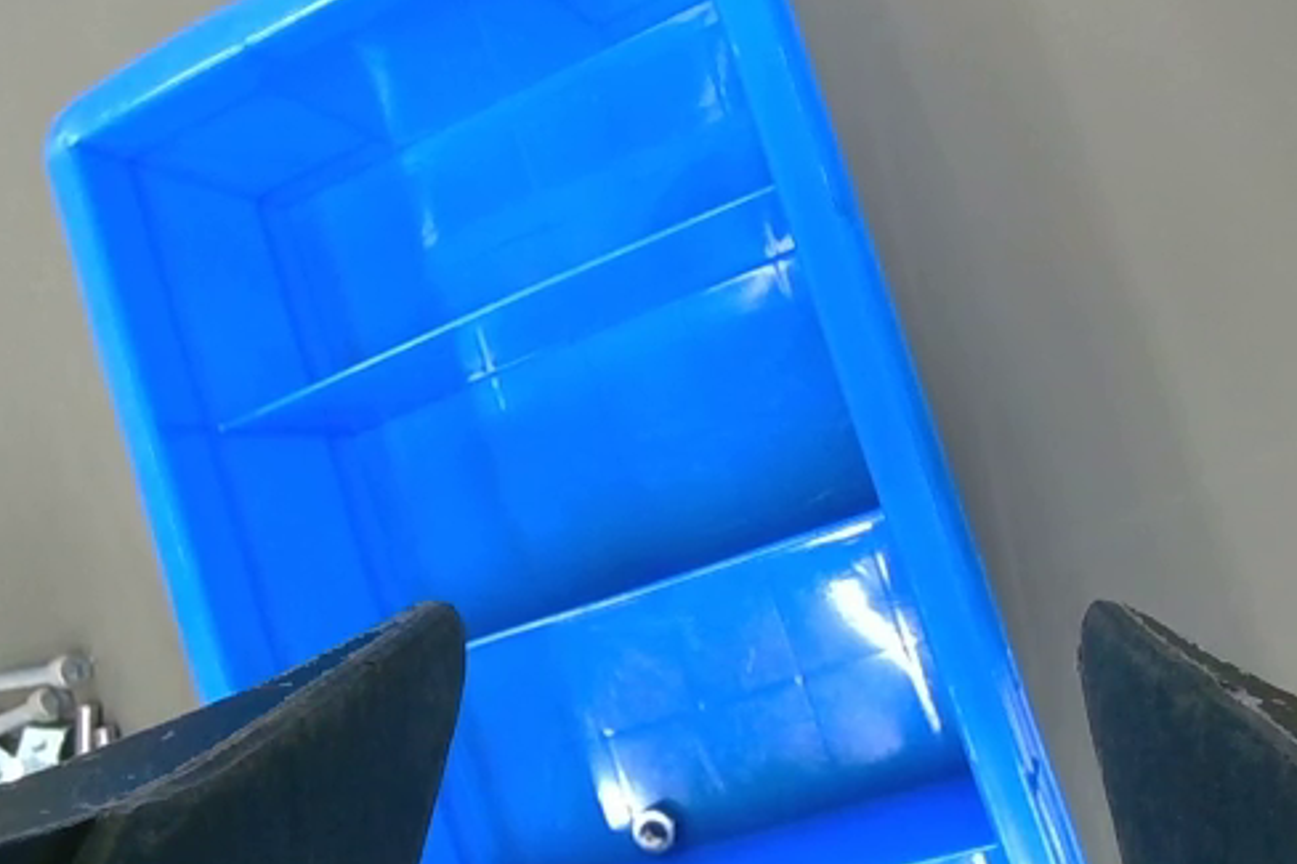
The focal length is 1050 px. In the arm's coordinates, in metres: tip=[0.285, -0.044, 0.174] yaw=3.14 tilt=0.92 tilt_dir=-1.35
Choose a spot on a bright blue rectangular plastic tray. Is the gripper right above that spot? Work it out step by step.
Bright blue rectangular plastic tray: at (479, 272)
Spot straight below the gripper: (927, 559)
Offset right in the image ≈ -0.143 m
Offset up in the image ≈ 0.090 m
Image right, in the arm's axes = (cos(yaw), sin(yaw)) = (cos(3.14), sin(3.14)) = (-1.000, 0.002)
Image up, in the arm's axes = (-sin(yaw), cos(yaw)) = (-0.002, -1.000)
Move = offset right * image right + offset up * image up = -0.143 * (-1.000, 0.002) + 0.090 * (-0.002, -1.000) = (0.143, -0.090) m
New position = tip + move = (0.285, -0.044) + (0.143, -0.090) = (0.428, -0.134) m
Distance to move = sqrt(0.143^2 + (-0.090)^2) = 0.169 m
Lined up (within 0.02 m)? 0.169 >= 0.02, so no
